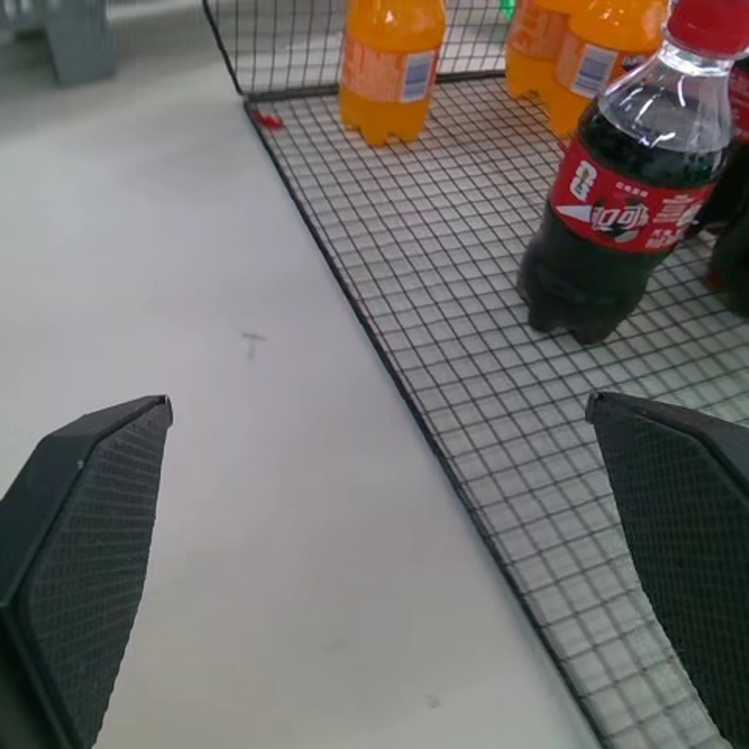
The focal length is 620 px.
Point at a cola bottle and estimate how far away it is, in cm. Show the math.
Position in the image: (618, 203)
Edge pixels: (576, 130), (709, 191)
Apparent span = √((709 − 576)² + (191 − 130)²) = 146 px
True span ≈ 6.0 cm
Distance = focal length × true span / apparent span = 620 × 6.0 / 146 = 25.5 cm
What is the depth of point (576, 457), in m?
0.27
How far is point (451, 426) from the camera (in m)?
0.28
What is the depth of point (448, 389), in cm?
29.1
